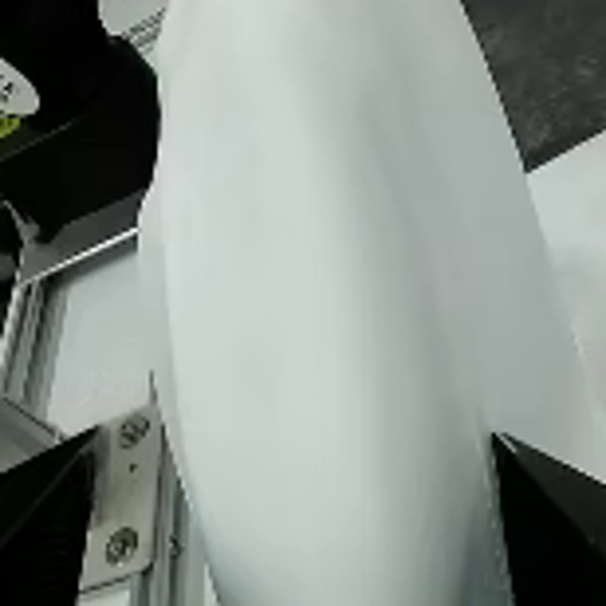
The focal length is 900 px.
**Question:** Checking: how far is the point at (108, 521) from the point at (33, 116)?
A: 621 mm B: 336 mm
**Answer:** B: 336 mm

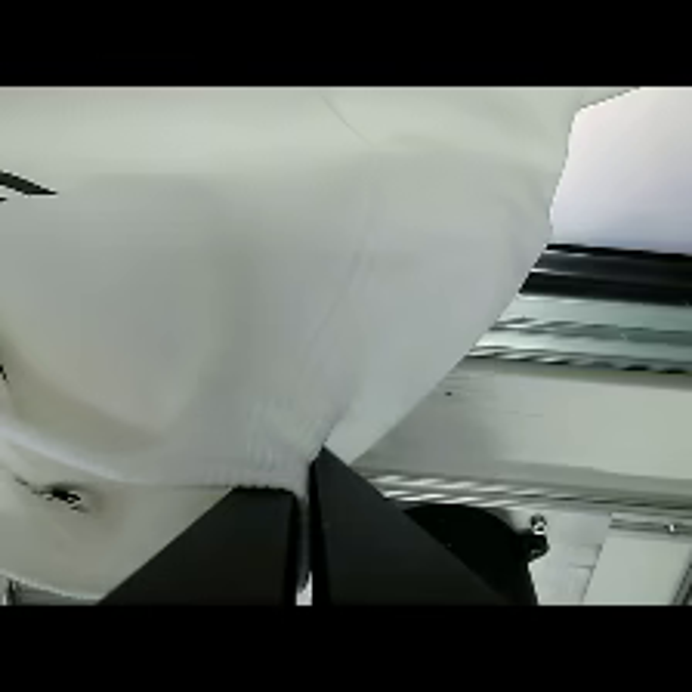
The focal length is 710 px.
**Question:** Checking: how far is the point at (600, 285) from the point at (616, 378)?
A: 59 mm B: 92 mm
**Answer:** A: 59 mm

